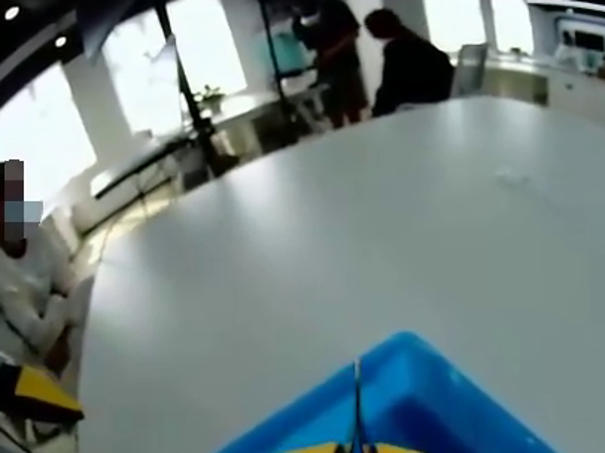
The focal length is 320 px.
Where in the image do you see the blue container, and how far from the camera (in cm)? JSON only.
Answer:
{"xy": [499, 450], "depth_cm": 9.6}

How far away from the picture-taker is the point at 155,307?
1.098 feet

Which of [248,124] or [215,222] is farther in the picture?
[248,124]

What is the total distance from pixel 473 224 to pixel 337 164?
0.292 meters

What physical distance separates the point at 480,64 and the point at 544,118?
3.249ft

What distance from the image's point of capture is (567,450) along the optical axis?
94 mm

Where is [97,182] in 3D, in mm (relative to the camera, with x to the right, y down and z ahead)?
(-531, -140, 693)

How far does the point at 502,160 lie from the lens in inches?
16.75

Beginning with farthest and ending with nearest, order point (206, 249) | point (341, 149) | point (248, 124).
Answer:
1. point (248, 124)
2. point (341, 149)
3. point (206, 249)

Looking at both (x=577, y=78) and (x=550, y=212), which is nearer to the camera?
(x=550, y=212)

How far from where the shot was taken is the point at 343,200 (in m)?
0.418

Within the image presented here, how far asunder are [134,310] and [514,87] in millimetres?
3352

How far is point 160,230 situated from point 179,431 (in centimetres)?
42.2

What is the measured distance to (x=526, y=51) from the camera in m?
3.537

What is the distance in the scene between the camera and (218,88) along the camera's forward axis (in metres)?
2.789

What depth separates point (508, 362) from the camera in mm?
160

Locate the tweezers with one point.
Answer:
(356, 412)

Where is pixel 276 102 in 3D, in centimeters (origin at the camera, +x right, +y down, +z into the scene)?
(-19.6, -84.1, 201.5)

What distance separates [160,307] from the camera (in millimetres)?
333
